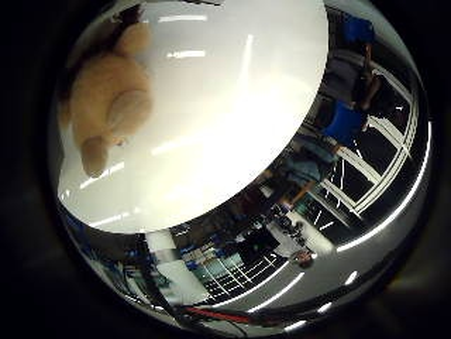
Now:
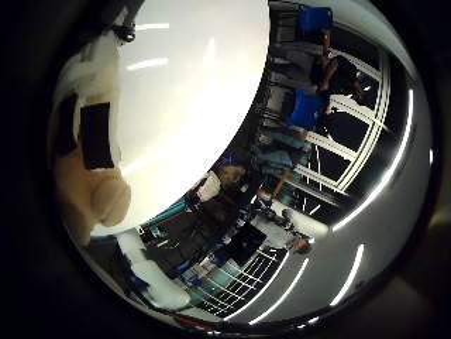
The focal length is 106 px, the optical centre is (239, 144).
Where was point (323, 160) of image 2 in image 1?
[348, 177]
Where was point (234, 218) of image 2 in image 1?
[252, 219]
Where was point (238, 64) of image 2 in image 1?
[303, 83]
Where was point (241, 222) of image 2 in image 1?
[259, 225]
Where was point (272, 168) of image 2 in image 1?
[298, 177]
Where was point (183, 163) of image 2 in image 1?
[235, 178]
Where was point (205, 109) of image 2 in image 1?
[267, 130]
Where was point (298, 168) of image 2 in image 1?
[321, 181]
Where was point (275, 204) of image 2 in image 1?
[291, 212]
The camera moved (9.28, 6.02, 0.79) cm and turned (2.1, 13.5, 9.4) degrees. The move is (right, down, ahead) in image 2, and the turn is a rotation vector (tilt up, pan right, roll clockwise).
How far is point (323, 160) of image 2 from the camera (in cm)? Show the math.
In image 1: (348, 177)
Lens distortion: too large to triangulate
Depth: about 588.0 cm
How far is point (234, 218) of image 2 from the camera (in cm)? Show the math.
In image 1: (252, 219)
Lens distortion: too large to triangulate
Depth: about 87.2 cm
